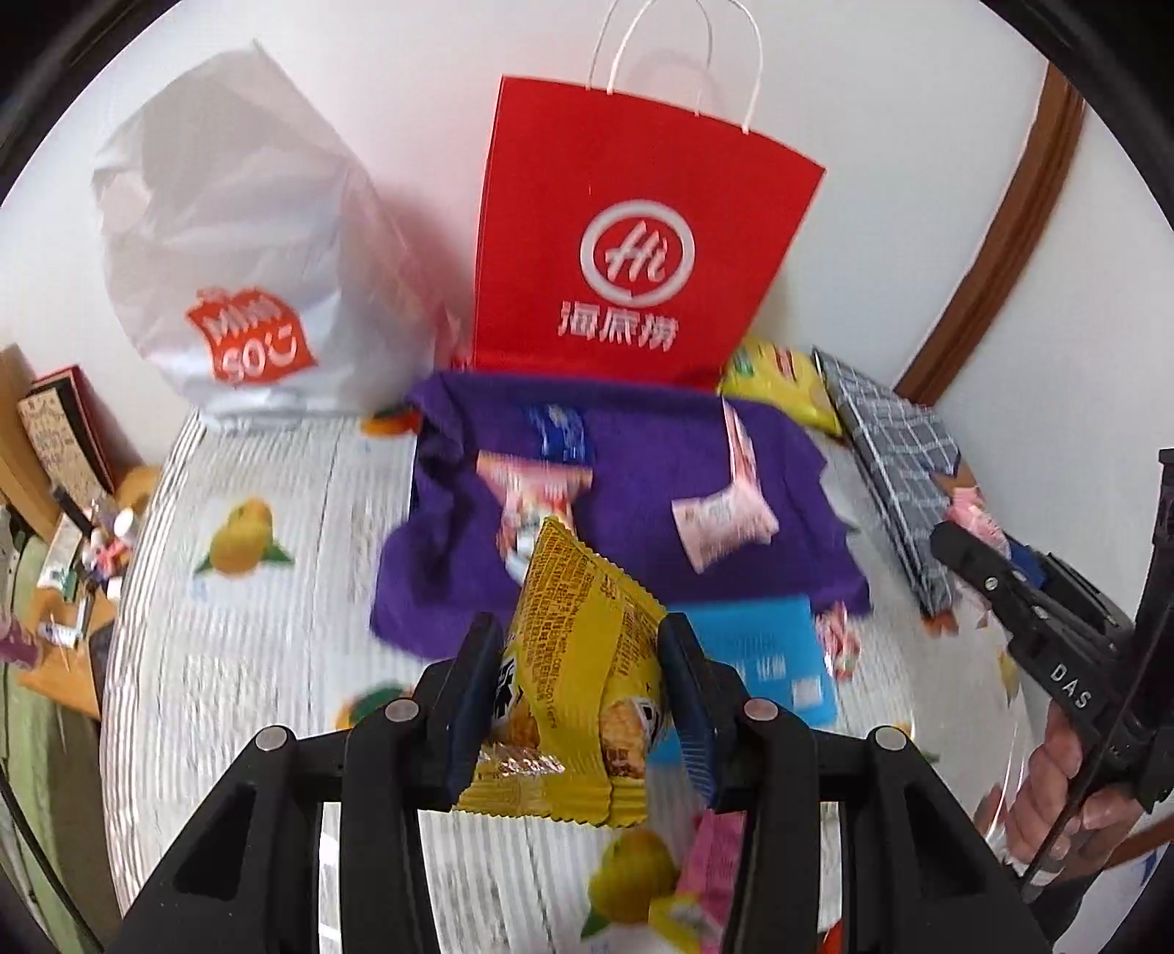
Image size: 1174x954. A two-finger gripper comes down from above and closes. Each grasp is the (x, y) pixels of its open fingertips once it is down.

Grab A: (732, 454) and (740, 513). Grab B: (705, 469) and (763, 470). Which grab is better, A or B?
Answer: B

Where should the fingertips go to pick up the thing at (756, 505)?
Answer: [[701, 474], [768, 490]]

